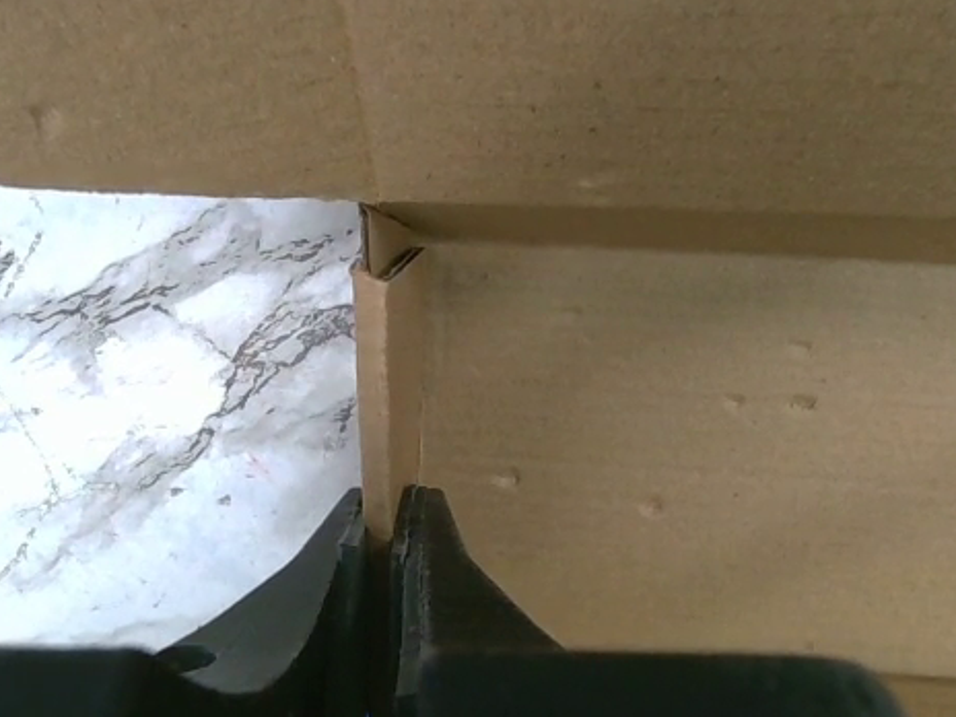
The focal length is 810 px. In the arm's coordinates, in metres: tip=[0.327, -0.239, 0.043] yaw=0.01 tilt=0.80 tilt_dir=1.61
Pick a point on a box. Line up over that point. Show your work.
Box: at (718, 287)
Where the gripper would land: (398, 482)
Offset right in the image ≈ 0.064 m
Offset up in the image ≈ 0.040 m
Image right, in the arm's axes = (cos(yaw), sin(yaw)) = (cos(0.01), sin(0.01)) = (1.000, 0.010)
Image up, in the arm's axes = (-sin(yaw), cos(yaw)) = (-0.010, 1.000)
Move = offset right × image right + offset up × image up = 0.064 × (1.000, 0.010) + 0.040 × (-0.010, 1.000) = (0.064, 0.041) m
New position = tip + move = (0.327, -0.239) + (0.064, 0.041) = (0.391, -0.198) m
Length of the move = √(0.064² + 0.041²) = 0.076 m
Already lined up (within 0.02 m)? 0.076 ≥ 0.02, so no
